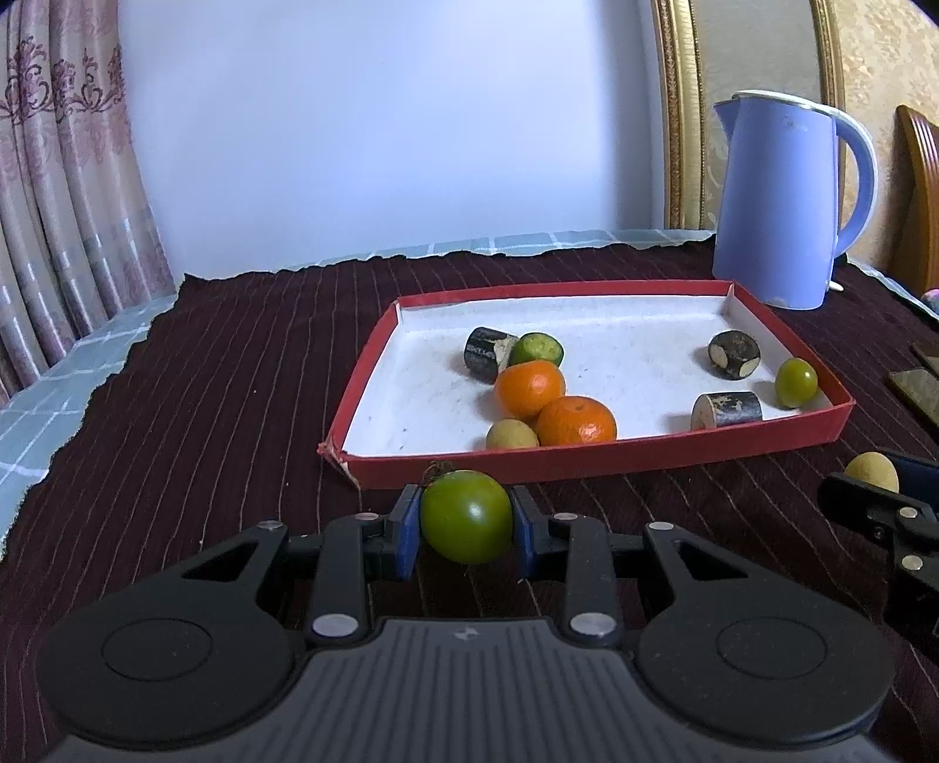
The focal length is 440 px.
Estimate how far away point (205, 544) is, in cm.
21.0
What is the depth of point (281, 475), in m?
0.26
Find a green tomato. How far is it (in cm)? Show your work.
Position in the image: (464, 507)
Endpoints: (466, 470), (466, 564)
Apparent size = 564 - 470 = 94 px
Real size ≈ 3.0 cm
Depth = focal length * real size / apparent size = 440 * 3.0 / 94 = 14.0 cm
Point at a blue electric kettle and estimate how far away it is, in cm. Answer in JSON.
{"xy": [780, 239], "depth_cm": 34.9}
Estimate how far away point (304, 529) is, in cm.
21.9
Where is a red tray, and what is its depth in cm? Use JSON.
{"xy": [412, 409], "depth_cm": 29.6}
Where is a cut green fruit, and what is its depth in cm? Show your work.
Position in the image: (536, 345)
Endpoints: (512, 348), (563, 349)
Apparent size = sqrt((563 - 512)^2 + (349 - 348)^2) = 51 px
Real size ≈ 3.4 cm
Depth = focal length * real size / apparent size = 440 * 3.4 / 51 = 29.3 cm
